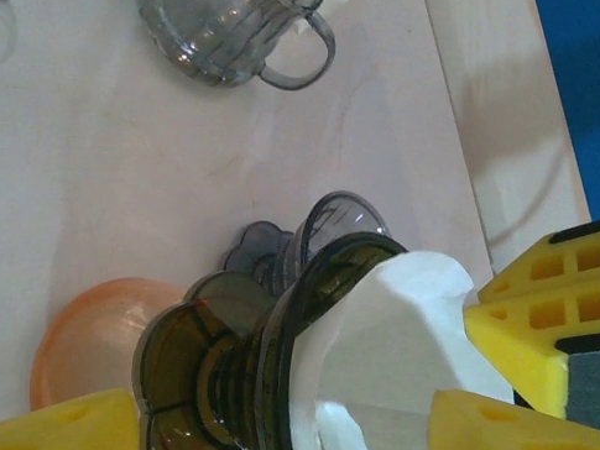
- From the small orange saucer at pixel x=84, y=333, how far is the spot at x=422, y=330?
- Straight line: 6.9 inches.
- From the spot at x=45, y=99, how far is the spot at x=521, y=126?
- Straight line: 25.3 inches.
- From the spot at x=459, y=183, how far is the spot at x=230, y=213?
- Straight line: 17.0 inches.
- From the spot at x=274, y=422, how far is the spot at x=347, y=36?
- Straight line: 18.7 inches.
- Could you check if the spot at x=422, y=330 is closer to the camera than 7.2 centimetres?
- no
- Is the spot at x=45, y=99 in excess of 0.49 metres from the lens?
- no
